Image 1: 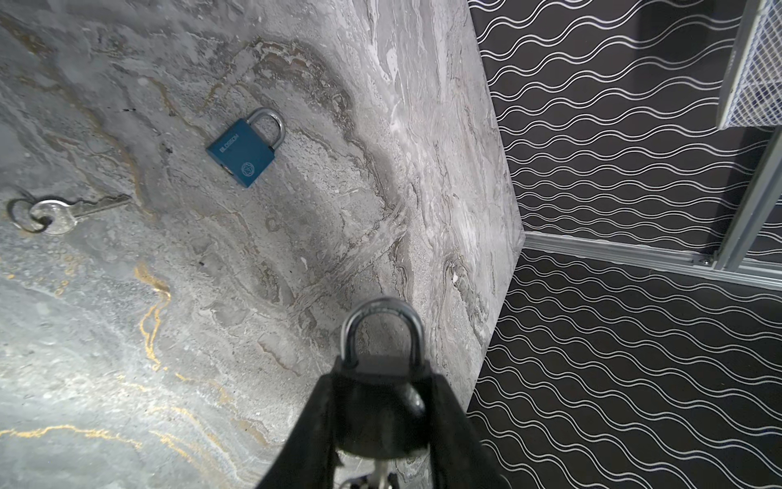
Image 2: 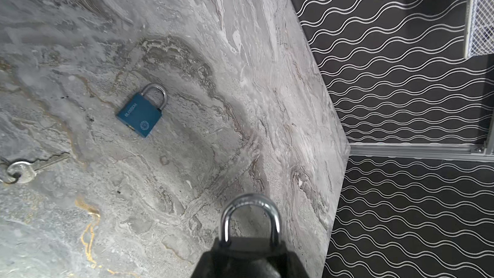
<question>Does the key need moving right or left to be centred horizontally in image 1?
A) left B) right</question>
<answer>B</answer>
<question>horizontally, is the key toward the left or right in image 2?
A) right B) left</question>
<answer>B</answer>
